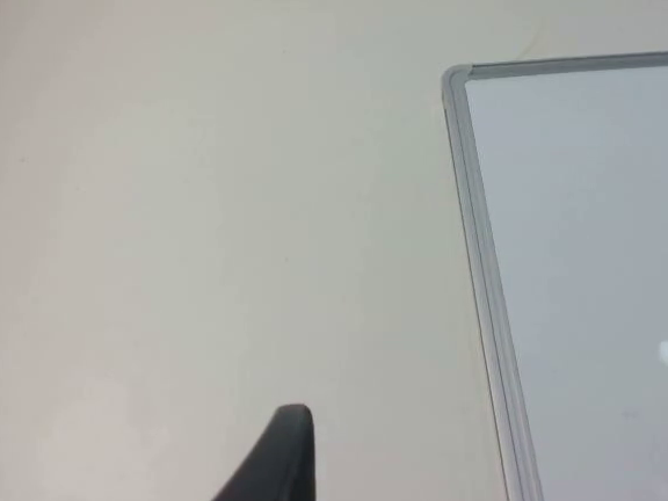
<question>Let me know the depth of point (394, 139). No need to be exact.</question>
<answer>It's roughly 55 centimeters from the lens.</answer>
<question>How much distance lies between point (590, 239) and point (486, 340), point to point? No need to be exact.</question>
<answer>It comes to 11 centimeters.</answer>
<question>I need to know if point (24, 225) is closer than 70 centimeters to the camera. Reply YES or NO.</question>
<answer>YES</answer>
